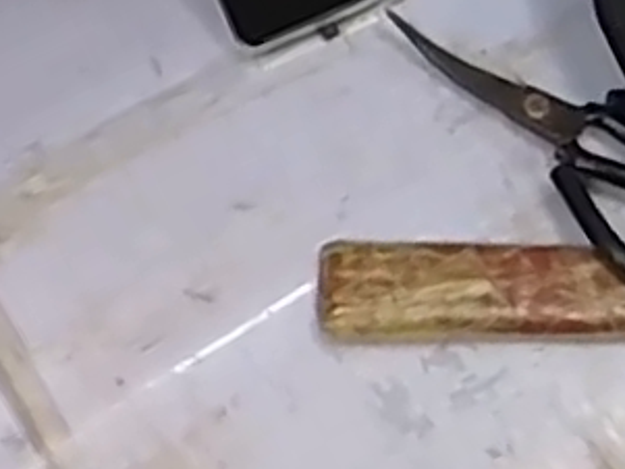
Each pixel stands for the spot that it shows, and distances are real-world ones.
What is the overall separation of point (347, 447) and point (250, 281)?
0.262ft

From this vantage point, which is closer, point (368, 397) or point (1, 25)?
point (368, 397)

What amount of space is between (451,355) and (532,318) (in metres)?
0.037

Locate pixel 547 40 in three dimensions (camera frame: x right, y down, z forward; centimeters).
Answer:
(10.2, -8.4, 52.1)

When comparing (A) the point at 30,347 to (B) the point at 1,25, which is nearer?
(A) the point at 30,347

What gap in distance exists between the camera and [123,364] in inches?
19.00

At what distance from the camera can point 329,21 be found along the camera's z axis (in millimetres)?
532

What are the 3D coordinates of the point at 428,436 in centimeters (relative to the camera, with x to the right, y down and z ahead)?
(4.6, 8.0, 46.9)

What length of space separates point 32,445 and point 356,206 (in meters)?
0.165

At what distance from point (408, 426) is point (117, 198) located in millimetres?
156

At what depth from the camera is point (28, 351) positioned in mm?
485

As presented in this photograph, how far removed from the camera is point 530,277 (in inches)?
18.66

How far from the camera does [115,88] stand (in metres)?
0.531

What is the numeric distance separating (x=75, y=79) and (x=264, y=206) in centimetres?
10.6

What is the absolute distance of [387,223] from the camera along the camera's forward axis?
0.506 metres

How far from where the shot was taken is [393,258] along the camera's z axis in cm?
47.8

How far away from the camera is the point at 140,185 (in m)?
0.511

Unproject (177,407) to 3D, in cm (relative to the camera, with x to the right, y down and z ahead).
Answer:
(-5.4, 6.9, 47.6)

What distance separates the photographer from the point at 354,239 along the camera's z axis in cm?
49.3

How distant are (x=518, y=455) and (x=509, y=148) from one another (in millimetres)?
130
